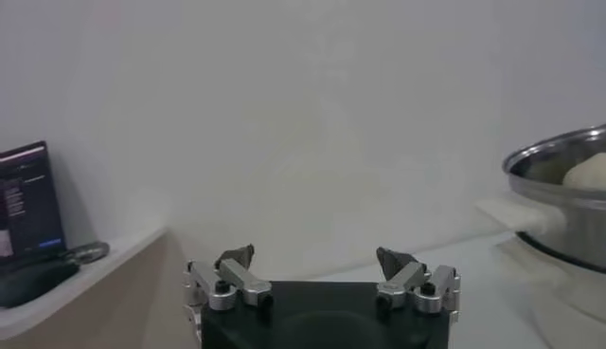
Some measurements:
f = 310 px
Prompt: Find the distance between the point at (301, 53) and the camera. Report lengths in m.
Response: 0.607 m.

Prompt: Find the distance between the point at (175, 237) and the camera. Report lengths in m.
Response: 0.700 m.

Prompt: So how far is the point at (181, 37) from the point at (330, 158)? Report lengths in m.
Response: 0.383 m.

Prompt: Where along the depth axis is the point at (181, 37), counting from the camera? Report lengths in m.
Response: 0.616 m.

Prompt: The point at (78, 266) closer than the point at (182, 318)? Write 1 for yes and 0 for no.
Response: 1

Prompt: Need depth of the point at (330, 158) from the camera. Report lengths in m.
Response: 0.640 m.

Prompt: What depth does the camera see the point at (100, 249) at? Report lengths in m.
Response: 0.557 m.

